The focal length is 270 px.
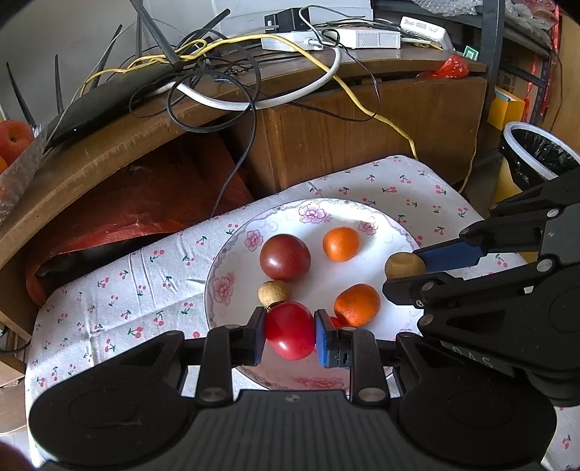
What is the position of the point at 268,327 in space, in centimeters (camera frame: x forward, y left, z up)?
(14.3, 1.3, -4.2)

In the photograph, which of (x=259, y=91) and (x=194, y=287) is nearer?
(x=259, y=91)

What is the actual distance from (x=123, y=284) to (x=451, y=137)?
54.5 cm

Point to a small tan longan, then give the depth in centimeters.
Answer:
[274,292], 21.0 centimeters

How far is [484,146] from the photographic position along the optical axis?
0.590 meters

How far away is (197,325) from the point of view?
22.6 centimetres

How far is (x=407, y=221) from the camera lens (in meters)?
0.274

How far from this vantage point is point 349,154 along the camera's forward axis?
32.3cm

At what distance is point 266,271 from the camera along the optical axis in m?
0.223

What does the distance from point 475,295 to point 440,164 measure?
421 mm

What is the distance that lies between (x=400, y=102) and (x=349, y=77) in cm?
9.2

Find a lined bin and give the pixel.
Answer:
[536, 152]

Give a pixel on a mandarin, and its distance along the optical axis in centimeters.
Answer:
(357, 304), 18.7 centimeters

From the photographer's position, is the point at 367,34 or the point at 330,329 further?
the point at 367,34

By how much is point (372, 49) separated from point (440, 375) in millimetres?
446

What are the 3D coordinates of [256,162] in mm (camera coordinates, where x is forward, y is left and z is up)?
(376, 51, 129)

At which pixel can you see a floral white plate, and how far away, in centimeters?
(232, 253), 24.2 centimeters

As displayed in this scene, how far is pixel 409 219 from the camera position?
0.276 meters

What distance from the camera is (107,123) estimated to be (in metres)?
0.230

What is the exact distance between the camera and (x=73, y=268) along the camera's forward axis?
26.6 cm

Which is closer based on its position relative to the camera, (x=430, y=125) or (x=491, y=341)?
(x=491, y=341)

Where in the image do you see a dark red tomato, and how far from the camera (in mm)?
(285, 257), 217 mm
